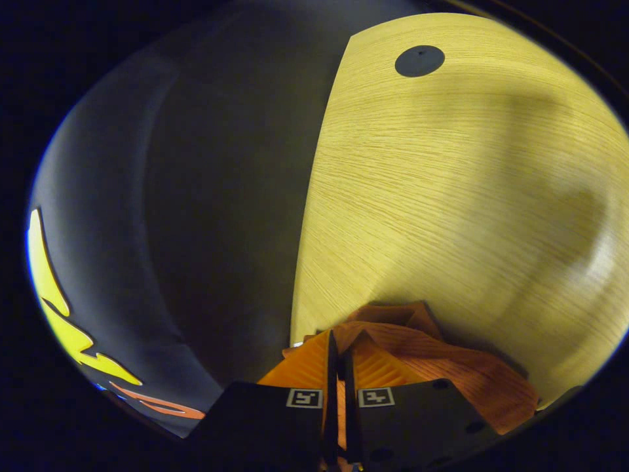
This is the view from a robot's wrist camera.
Which one is more in the foreground, point (x=189, y=317) or point (x=503, y=191)? Point (x=503, y=191)
From where this photo was taken, how far away is point (x=432, y=248)? 15.9 centimeters
In this picture, how far from the camera is point (x=232, y=102)? 18.8 centimeters
what is distance of point (x=287, y=216) to the camera 31.4 centimeters
